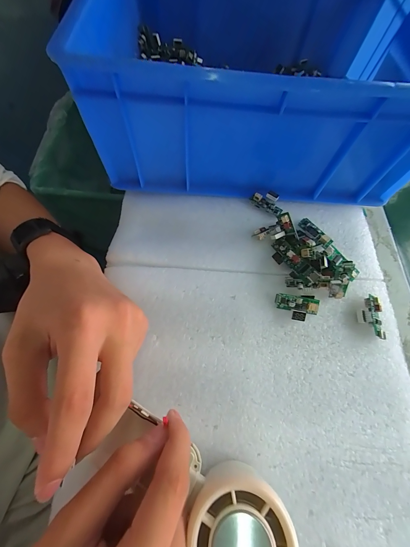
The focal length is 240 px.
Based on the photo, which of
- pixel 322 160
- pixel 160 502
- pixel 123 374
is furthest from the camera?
pixel 322 160

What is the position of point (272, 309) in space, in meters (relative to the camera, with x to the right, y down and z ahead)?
(0.062, 0.033, 0.221)

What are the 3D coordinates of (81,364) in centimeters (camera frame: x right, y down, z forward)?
(-6.5, 4.8, 12.6)

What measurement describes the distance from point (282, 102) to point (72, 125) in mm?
952

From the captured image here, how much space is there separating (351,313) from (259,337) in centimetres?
9.3

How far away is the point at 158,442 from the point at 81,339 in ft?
0.258

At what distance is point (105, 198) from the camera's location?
742mm

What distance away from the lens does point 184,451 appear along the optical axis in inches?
5.37

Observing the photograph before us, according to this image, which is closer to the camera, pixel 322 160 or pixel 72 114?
pixel 322 160

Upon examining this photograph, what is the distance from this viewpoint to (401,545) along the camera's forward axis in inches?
6.47

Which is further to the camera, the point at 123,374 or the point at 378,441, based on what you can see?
the point at 378,441

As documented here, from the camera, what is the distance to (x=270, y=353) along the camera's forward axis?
20.7cm

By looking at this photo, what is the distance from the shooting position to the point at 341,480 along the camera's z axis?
0.175 meters

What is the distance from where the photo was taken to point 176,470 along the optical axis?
0.414 feet

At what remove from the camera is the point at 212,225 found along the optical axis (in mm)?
255

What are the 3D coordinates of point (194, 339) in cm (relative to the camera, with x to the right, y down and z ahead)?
(-0.9, 5.7, 20.7)

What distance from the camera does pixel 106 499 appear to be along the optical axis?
0.399 ft

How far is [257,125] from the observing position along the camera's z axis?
0.197m

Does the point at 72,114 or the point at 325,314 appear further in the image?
the point at 72,114

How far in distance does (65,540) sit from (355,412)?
0.201 metres

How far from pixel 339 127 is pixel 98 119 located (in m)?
0.197

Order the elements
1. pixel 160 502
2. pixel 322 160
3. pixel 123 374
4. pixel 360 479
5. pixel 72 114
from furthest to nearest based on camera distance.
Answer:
pixel 72 114
pixel 322 160
pixel 360 479
pixel 123 374
pixel 160 502

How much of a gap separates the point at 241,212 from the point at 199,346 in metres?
0.148
